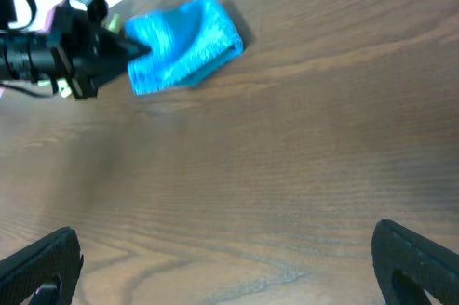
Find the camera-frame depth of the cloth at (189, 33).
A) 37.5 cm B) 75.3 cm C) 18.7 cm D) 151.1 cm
A) 37.5 cm
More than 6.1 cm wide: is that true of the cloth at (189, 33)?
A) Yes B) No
A) Yes
